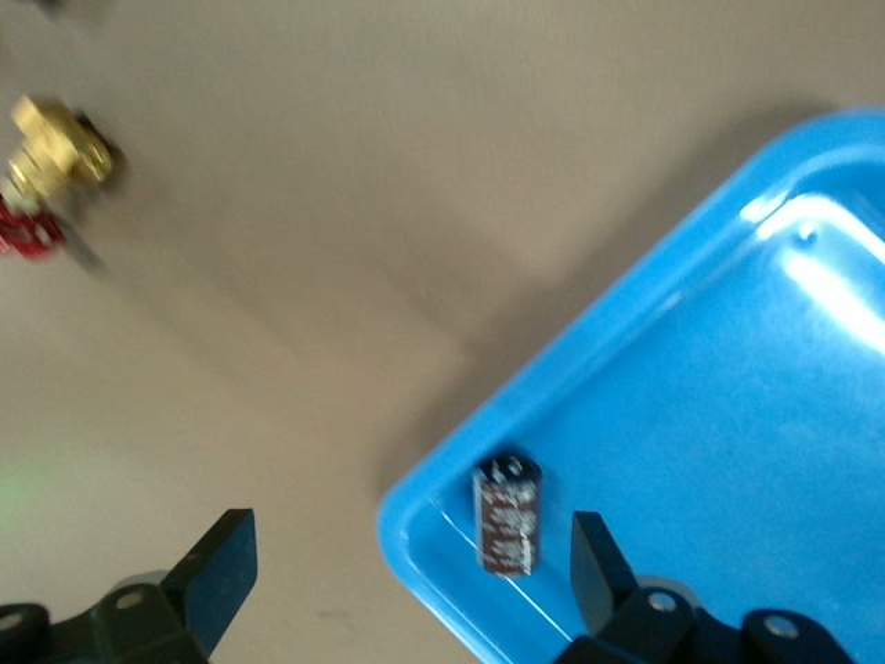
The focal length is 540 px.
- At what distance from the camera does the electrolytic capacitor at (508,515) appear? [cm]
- 23 cm
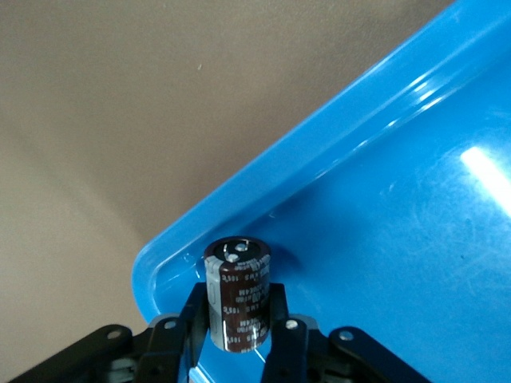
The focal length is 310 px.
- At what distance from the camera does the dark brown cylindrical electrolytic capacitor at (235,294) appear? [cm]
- 13 cm
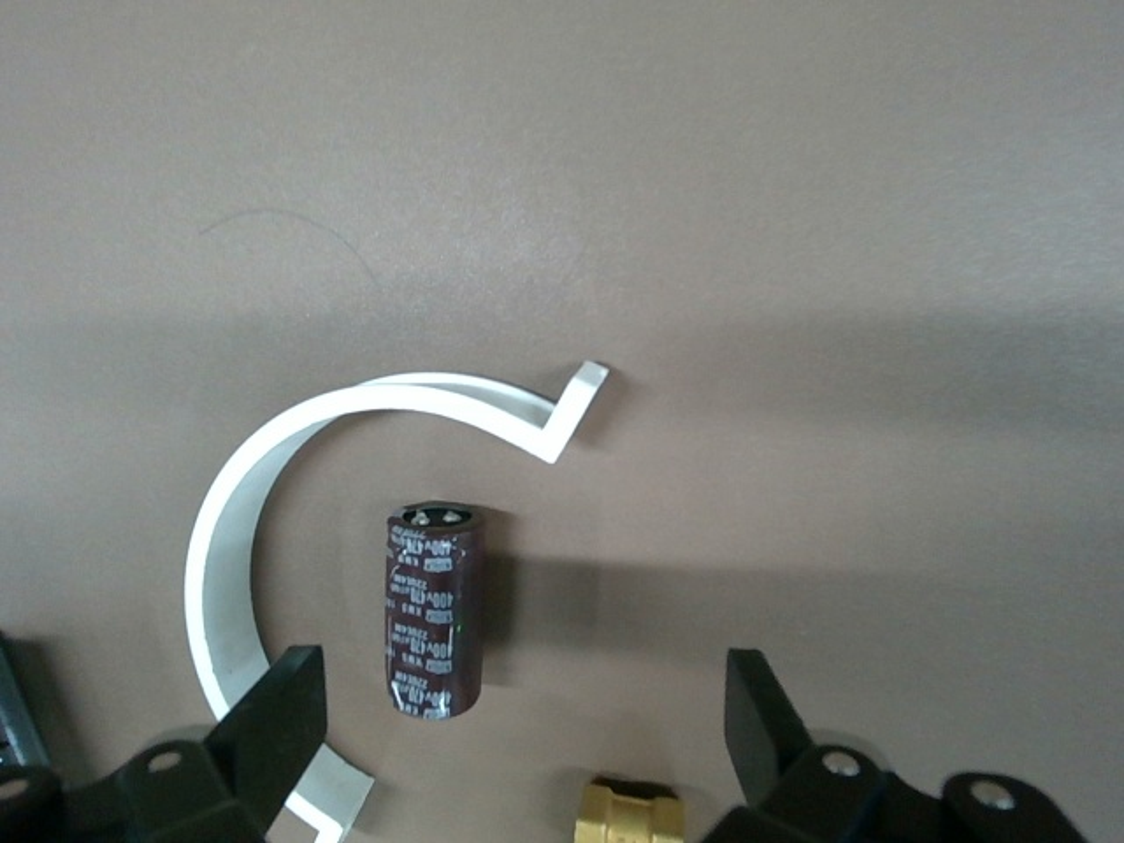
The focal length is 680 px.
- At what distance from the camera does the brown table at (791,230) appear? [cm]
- 19 cm
